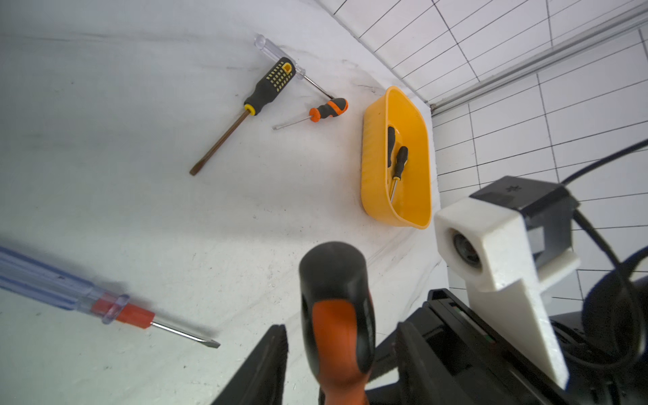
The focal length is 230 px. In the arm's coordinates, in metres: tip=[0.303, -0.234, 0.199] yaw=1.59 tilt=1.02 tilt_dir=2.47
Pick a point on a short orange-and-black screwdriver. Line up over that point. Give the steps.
Short orange-and-black screwdriver: at (330, 108)
Going straight down, the gripper lands at: (333, 331)
Gap right in the image ≈ 0.146 m
Gap up in the image ≈ 0.249 m
Image right, in the arm's axes = (cos(yaw), sin(yaw)) = (cos(1.59), sin(1.59)) = (-0.019, 1.000)
Image up, in the arm's axes = (-sin(yaw), cos(yaw)) = (-1.000, -0.019)
Move = gap right × image right + gap up × image up = 0.146 × (-0.019, 1.000) + 0.249 × (-1.000, -0.019) = (-0.252, 0.141) m
New position = tip + move = (0.303, -0.234) + (-0.252, 0.141) = (0.051, -0.093) m
Length of the move = √((-0.252)² + 0.141²) = 0.289 m
Lined up already (within 0.02 m)? 0.289 ≥ 0.02, so no
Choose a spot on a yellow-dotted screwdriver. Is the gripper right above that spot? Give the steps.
Yellow-dotted screwdriver: at (270, 83)
Going straight down, the gripper lands at: (333, 331)
Gap right in the image ≈ 0.041 m (as if seen from straight overhead; perspective puts the point's pixel left of the landing spot)
Gap up in the image ≈ 0.229 m
Image right, in the arm's axes = (cos(yaw), sin(yaw)) = (cos(1.59), sin(1.59)) = (-0.019, 1.000)
Image up, in the arm's axes = (-sin(yaw), cos(yaw)) = (-1.000, -0.019)
Move = gap right × image right + gap up × image up = 0.041 × (-0.019, 1.000) + 0.229 × (-1.000, -0.019) = (-0.230, 0.037) m
New position = tip + move = (0.303, -0.234) + (-0.230, 0.037) = (0.073, -0.197) m
Length of the move = √((-0.230)² + 0.037²) = 0.233 m
Lined up (within 0.02 m)? 0.233 ≥ 0.02, so no
